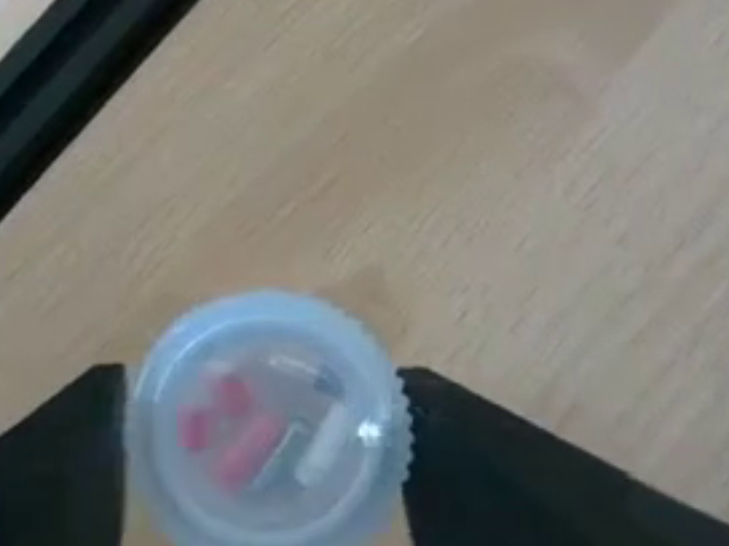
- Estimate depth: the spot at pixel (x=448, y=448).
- around 3.6 in
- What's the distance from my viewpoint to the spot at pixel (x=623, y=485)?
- around 3.1 in
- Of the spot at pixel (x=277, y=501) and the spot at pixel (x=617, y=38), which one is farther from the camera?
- the spot at pixel (x=617, y=38)
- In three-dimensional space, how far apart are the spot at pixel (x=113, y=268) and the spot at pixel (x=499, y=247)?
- around 2.8 in
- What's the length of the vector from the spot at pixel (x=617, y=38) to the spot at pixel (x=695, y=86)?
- around 0.6 in
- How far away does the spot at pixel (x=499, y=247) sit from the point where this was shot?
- around 6.6 in
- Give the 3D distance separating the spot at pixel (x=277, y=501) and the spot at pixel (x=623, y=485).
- around 1.4 in
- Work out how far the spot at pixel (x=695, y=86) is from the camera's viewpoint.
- around 6.9 in
